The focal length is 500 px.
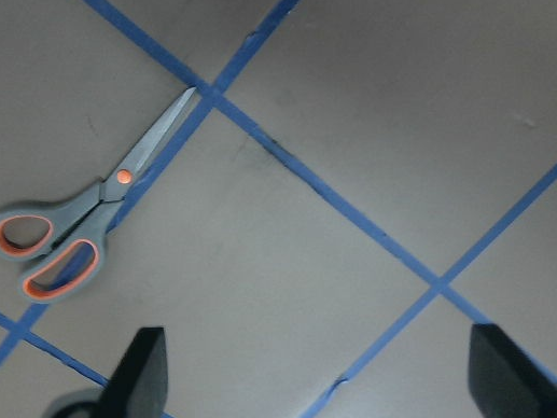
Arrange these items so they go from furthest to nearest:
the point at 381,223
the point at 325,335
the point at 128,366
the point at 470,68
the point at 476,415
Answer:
the point at 476,415 > the point at 325,335 > the point at 381,223 > the point at 470,68 > the point at 128,366

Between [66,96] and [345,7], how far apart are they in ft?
0.67

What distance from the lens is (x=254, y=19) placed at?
340mm

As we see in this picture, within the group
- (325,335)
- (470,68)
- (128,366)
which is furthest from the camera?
(325,335)

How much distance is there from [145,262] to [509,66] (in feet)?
1.02

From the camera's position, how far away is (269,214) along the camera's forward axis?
0.38 meters

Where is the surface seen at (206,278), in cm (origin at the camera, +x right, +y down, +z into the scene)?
(-5.7, 5.5, 39.6)

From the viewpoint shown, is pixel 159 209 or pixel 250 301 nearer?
pixel 159 209

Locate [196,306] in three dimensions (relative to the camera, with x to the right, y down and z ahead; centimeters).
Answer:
(-6.6, 7.8, 40.3)

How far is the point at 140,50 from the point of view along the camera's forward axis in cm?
34.2

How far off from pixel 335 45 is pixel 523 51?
0.14 meters

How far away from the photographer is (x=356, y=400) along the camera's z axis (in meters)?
0.44

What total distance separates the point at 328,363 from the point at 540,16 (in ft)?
1.04

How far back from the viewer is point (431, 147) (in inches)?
14.85

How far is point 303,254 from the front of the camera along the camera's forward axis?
0.40 m

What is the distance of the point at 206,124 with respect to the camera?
359 millimetres

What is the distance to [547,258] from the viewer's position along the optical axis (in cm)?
41.5

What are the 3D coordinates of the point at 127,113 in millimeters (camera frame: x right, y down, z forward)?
(-108, -68, 354)

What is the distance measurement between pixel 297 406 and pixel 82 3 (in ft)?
1.19

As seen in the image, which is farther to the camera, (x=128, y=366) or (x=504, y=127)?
(x=504, y=127)

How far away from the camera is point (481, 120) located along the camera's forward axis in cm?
37.4

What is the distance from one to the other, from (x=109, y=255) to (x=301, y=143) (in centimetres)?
17.0

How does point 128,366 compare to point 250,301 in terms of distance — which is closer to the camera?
point 128,366
